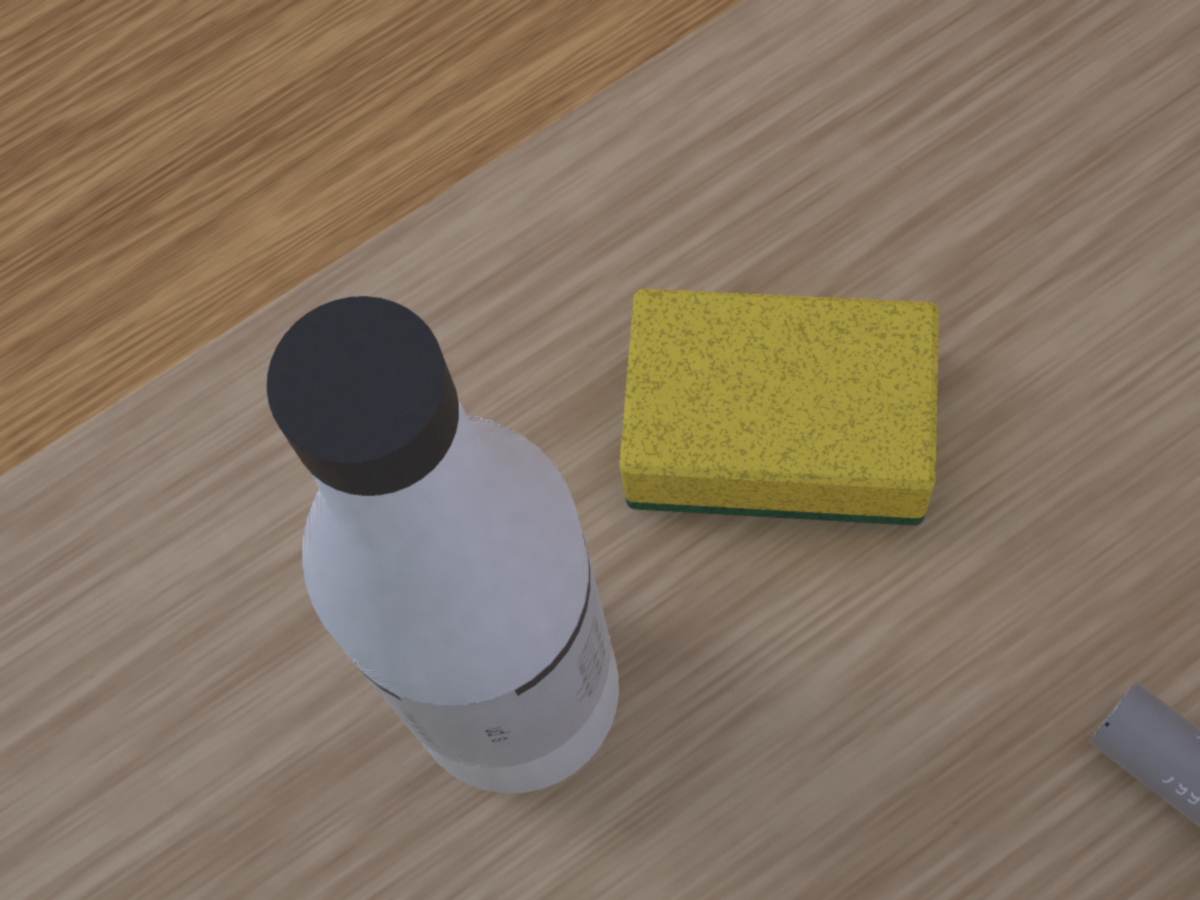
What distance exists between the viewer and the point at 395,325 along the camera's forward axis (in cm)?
30.6

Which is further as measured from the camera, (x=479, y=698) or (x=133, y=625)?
(x=133, y=625)

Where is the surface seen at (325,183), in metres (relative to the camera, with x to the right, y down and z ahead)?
(-0.191, -0.185, 1.268)

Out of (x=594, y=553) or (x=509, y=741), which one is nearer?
(x=509, y=741)

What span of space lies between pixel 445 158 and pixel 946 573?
810 mm

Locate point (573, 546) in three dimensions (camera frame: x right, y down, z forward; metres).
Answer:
(-0.006, 0.020, 0.385)

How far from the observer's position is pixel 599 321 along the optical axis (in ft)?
1.828

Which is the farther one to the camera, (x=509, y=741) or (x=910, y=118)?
(x=910, y=118)

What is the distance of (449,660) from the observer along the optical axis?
374 mm

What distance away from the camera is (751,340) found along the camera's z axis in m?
0.513

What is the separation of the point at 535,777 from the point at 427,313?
0.500 feet

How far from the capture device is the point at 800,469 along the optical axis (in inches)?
19.65

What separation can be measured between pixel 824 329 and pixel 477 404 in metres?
0.109

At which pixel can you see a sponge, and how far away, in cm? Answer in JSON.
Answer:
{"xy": [781, 406], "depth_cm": 50.6}

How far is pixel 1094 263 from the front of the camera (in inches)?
21.74

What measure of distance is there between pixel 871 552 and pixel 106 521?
0.745 feet

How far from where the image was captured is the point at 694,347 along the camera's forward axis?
1.686ft

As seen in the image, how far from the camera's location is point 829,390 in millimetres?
507
